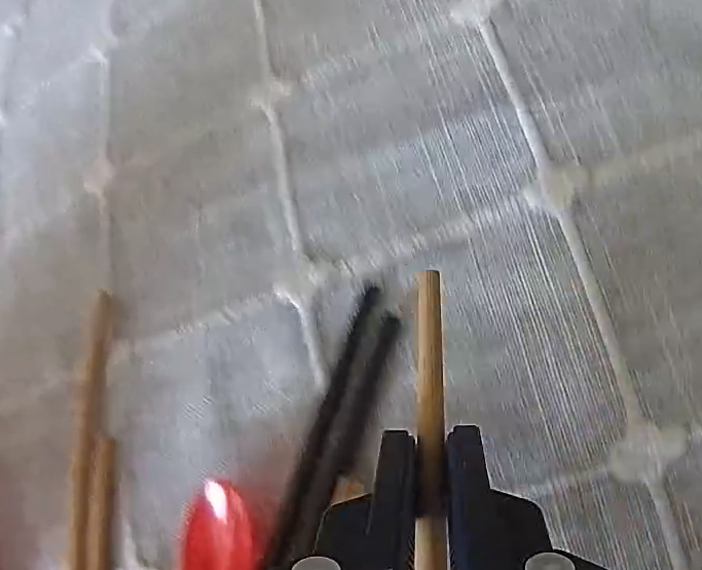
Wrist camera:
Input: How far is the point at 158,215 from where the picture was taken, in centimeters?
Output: I'd say 20.3 cm.
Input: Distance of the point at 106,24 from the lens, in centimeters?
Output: Estimated at 25.3 cm.
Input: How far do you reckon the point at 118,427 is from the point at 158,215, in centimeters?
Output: Around 7.0 cm, point to point.
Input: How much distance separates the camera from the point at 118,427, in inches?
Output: Close to 7.2 in.
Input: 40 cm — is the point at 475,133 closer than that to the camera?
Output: Yes
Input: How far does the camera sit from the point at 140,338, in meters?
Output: It's roughly 0.190 m from the lens.
